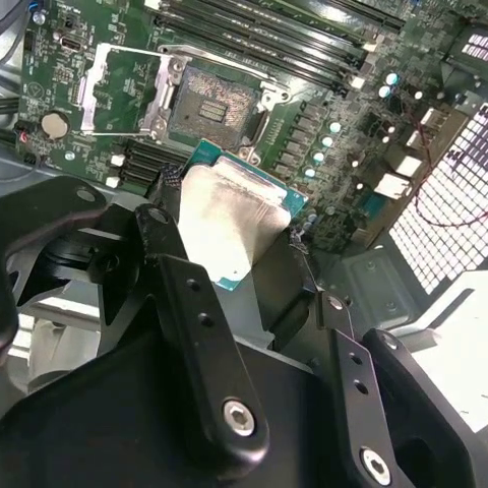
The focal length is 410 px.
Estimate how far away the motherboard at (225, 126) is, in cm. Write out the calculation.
Actual size ~ 31.8 cm
Edges: (17, 126), (438, 126)
Apparent size = 438 - 17 = 421 px
Depth = focal length * actual size / apparent size = 410 * 31.8 / 421 = 31.0 cm
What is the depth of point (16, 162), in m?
0.332
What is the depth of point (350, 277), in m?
0.316
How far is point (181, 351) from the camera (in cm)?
7.0
